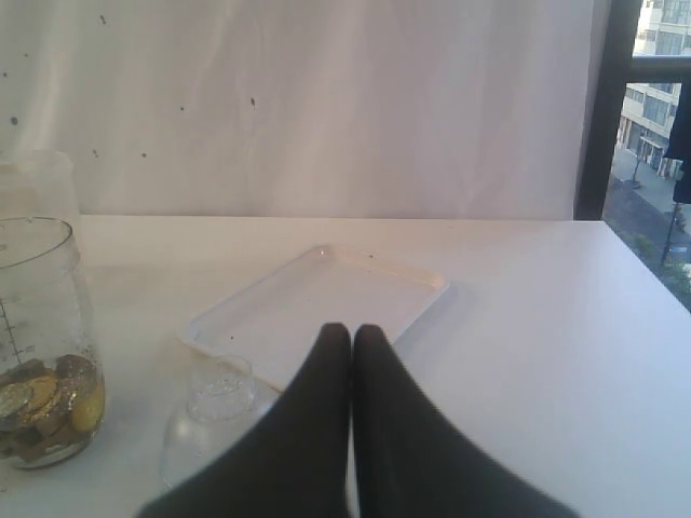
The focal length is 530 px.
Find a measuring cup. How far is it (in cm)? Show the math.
Position in the image: (51, 372)
Opposite edges: (52, 219), (52, 463)
Size in the image = 463 - 219 = 244 px
Real size ~ 16.2 cm
Depth = focal length * real size / size in the image = 530 * 16.2 / 244 = 35.2 cm
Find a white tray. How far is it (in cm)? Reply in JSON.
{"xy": [270, 323], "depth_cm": 51.2}
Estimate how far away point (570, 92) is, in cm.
66.6
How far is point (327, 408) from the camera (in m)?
0.082
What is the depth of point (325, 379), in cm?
9.0
